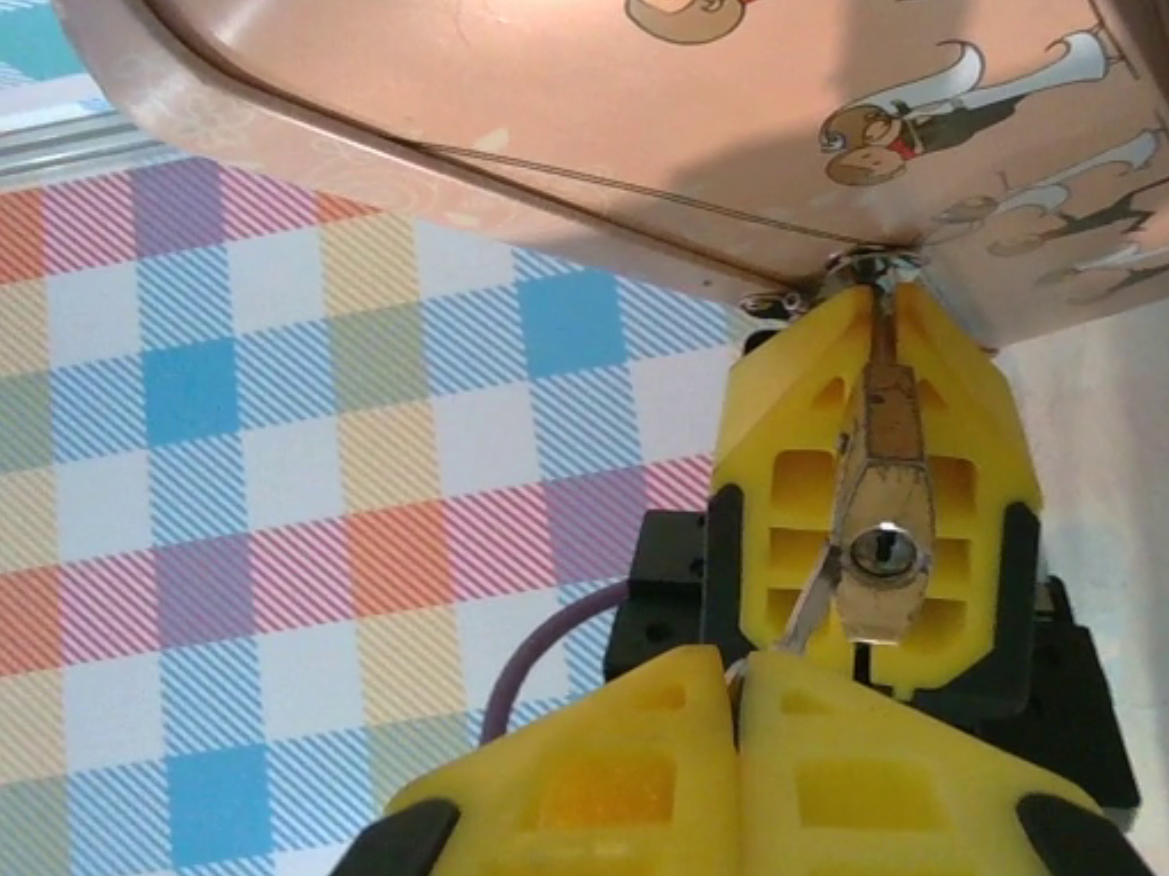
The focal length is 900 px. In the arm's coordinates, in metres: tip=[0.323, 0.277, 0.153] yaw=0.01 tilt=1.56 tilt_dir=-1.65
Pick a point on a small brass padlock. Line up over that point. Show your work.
Small brass padlock: pixel (883, 496)
Spot straight below the gripper: right of the image
Gap right in the image ≈ -0.005 m
Gap up in the image ≈ -0.027 m
Image right, in the arm's axes = (cos(yaw), sin(yaw)) = (cos(0.01), sin(0.01)) = (1.000, 0.010)
Image up, in the arm's axes = (-sin(yaw), cos(yaw)) = (-0.010, 1.000)
Move = gap right * image right + gap up * image up = -0.005 * (1.000, 0.010) + (-0.027) * (-0.010, 1.000) = (-0.005, -0.027) m
New position = tip + move = (0.323, 0.277) + (-0.005, -0.027) = (0.318, 0.250) m
Length of the move = sqrt((-0.005)^2 + (-0.027)^2) = 0.027 m
Lined up before moving (within 0.02 m)? 0.027 >= 0.02, so no
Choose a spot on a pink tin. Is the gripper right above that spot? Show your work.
Pink tin: pixel (640, 14)
Spot straight below the gripper: right of the image
Gap right in the image ≈ -0.066 m
Gap up in the image ≈ -0.025 m
Image right, in the arm's axes = (cos(yaw), sin(yaw)) = (cos(0.01), sin(0.01)) = (1.000, 0.010)
Image up, in the arm's axes = (-sin(yaw), cos(yaw)) = (-0.010, 1.000)
Move = gap right * image right + gap up * image up = -0.066 * (1.000, 0.010) + (-0.025) * (-0.010, 1.000) = (-0.066, -0.026) m
New position = tip + move = (0.323, 0.277) + (-0.066, -0.026) = (0.257, 0.251) m
Length of the move = sqrt((-0.066)^2 + (-0.026)^2) = 0.071 m
Lined up (within 0.02 m)? 0.071 >= 0.02, so no
